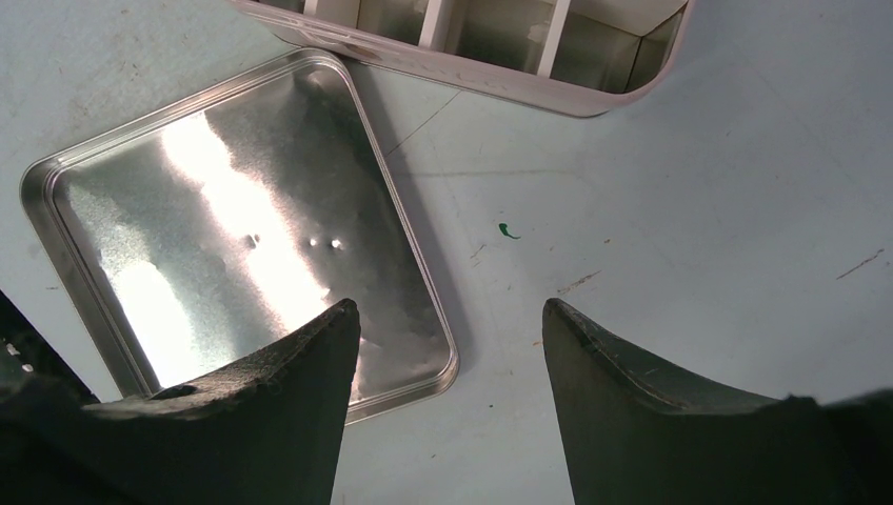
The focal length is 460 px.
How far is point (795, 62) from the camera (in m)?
0.213
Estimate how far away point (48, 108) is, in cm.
23.4
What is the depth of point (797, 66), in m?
0.213
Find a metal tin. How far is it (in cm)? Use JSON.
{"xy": [218, 218], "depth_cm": 24.0}
